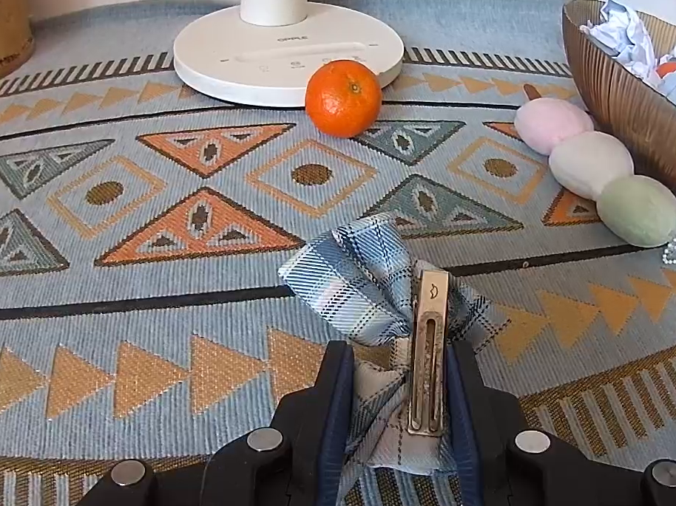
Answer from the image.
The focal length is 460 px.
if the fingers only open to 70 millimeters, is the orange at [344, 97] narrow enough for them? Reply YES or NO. YES
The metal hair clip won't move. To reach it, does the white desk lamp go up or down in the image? down
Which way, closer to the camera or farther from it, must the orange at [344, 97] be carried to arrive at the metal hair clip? closer
